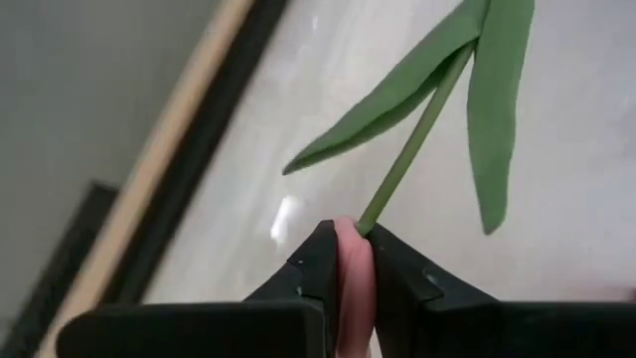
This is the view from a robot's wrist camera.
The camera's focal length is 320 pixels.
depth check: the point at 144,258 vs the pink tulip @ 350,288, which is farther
the point at 144,258
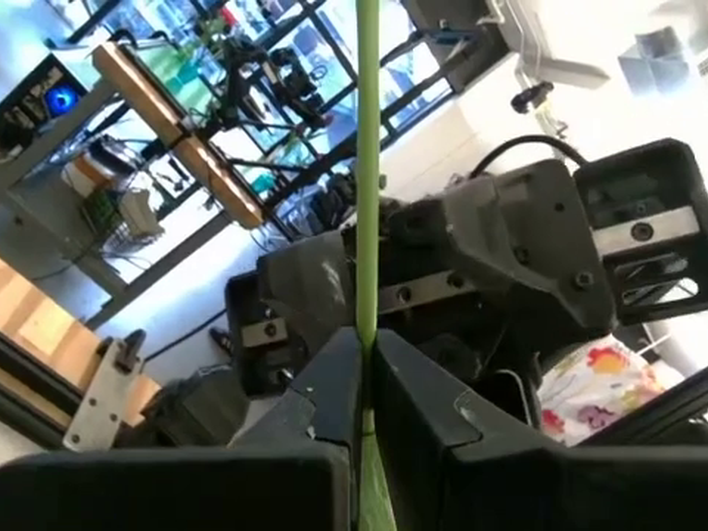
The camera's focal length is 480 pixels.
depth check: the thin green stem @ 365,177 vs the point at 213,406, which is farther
the point at 213,406
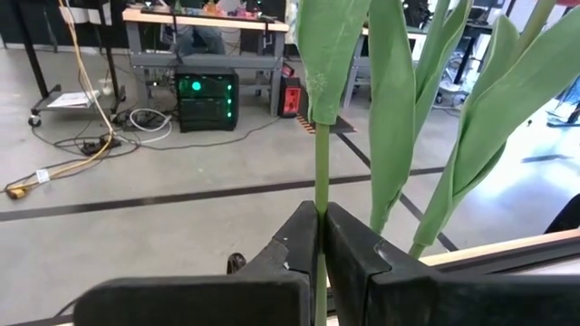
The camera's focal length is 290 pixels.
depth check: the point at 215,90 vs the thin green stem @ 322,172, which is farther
the point at 215,90
